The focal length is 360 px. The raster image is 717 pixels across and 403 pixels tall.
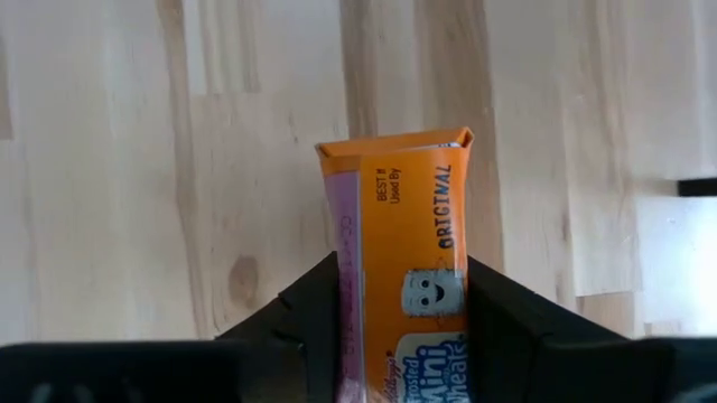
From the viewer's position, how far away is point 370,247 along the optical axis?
0.079 meters

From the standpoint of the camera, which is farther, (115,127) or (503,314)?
(115,127)

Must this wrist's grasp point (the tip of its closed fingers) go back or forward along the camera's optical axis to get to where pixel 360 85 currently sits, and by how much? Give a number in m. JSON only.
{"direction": "forward", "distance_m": 0.103}

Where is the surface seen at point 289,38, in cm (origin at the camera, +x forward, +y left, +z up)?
(20.9, 4.4, 9.4)

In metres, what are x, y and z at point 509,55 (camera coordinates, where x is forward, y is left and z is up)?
(0.220, -0.087, 0.089)

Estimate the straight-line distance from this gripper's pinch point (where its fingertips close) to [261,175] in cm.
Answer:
12.6

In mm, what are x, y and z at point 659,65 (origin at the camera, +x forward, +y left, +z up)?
(228, -186, 87)

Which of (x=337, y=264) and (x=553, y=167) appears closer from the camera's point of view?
(x=337, y=264)

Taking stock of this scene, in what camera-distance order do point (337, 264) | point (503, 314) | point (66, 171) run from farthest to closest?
point (66, 171) → point (337, 264) → point (503, 314)

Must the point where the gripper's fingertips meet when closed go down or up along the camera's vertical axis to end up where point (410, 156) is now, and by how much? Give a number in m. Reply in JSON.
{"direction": "up", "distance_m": 0.029}

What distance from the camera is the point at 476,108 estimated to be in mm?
218

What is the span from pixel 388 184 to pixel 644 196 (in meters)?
0.226

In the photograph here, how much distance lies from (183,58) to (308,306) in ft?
0.628

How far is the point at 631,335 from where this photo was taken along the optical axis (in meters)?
0.227

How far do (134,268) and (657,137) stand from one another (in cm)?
32.4

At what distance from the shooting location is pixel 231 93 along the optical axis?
0.677 feet

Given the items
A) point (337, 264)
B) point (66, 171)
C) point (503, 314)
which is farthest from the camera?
point (66, 171)

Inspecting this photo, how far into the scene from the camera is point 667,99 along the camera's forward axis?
22.9 centimetres

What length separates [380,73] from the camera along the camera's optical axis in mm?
213

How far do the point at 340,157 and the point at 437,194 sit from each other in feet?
0.076

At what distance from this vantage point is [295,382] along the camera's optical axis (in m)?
0.055

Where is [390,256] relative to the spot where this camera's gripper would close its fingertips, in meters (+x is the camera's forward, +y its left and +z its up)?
(-0.030, 0.005, 0.007)

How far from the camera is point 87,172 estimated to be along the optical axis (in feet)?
0.656

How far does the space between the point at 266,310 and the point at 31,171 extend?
0.212 metres

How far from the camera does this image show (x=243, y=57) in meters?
0.207

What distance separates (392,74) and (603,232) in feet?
0.534
